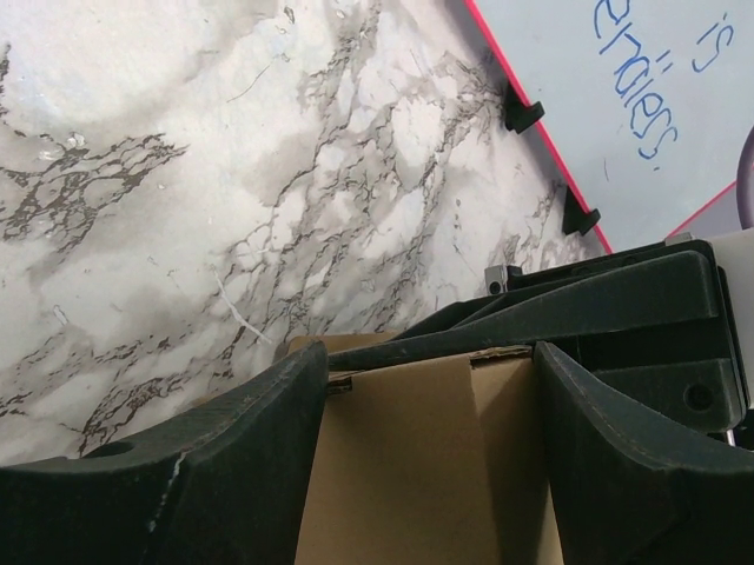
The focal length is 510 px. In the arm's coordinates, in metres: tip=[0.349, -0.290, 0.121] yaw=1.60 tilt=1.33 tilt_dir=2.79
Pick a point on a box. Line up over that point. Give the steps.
Box: pixel (427, 489)
Where the gripper would land: (430, 352)
Gap right in the picture ≈ -0.008 m
Gap up in the picture ≈ -0.036 m
Picture right, in the arm's axes = (cos(yaw), sin(yaw)) = (cos(1.60), sin(1.60)) = (-0.029, 1.000)
Picture up, in the arm's axes = (-sin(yaw), cos(yaw)) = (-1.000, -0.029)
Move = gap right · picture right + gap up · picture up = -0.008 · (-0.029, 1.000) + (-0.036) · (-1.000, -0.029) = (0.036, -0.007) m
New position = tip + move = (0.349, -0.290) + (0.036, -0.007) = (0.385, -0.297) m
Distance to move = √(0.036² + (-0.007)²) = 0.037 m
Already lined up (within 0.02 m)? 0.037 ≥ 0.02, so no
